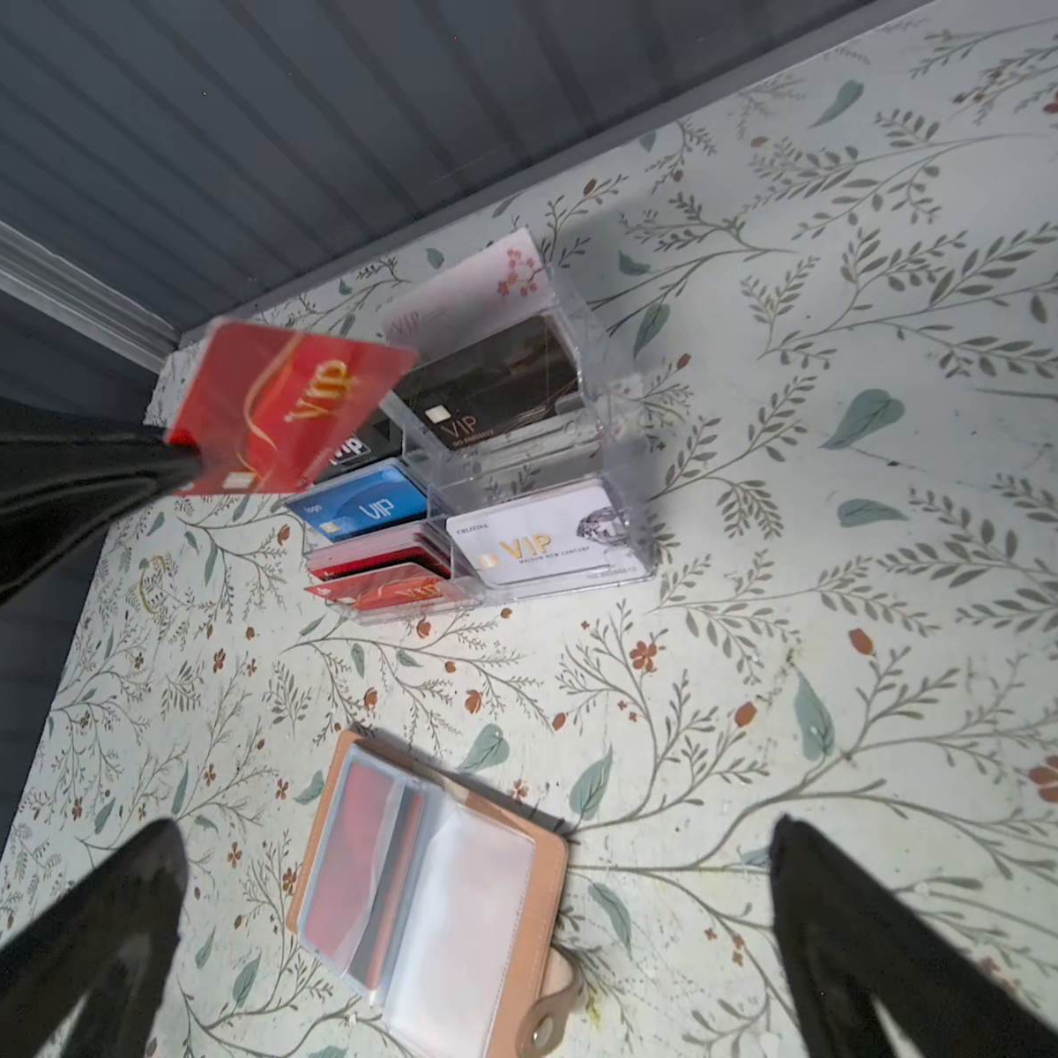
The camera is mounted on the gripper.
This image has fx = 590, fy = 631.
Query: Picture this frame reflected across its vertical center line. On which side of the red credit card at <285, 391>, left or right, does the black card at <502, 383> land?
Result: Left.
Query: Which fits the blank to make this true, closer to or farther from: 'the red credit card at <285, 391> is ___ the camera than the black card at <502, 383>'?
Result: Closer to.
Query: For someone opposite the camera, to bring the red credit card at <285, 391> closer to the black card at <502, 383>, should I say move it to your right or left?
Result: Left.
